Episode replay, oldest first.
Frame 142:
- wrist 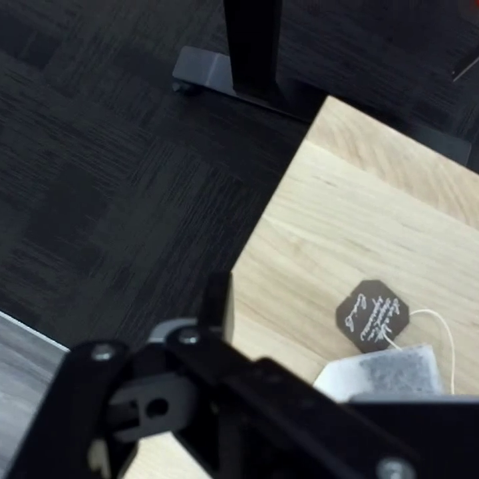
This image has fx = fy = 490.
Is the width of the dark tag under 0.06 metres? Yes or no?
yes
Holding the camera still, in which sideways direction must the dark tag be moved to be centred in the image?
left
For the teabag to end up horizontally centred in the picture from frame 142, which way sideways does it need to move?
left
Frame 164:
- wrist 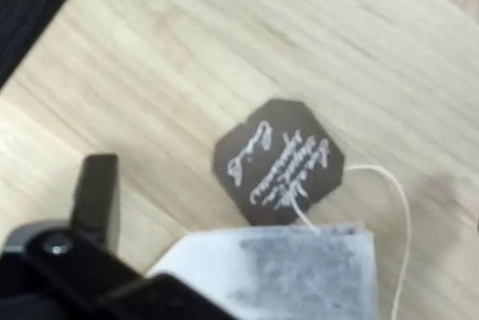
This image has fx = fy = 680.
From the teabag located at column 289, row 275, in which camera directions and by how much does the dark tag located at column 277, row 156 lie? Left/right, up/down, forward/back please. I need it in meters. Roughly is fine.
left by 0.00 metres / up by 0.03 metres / forward by 0.00 metres
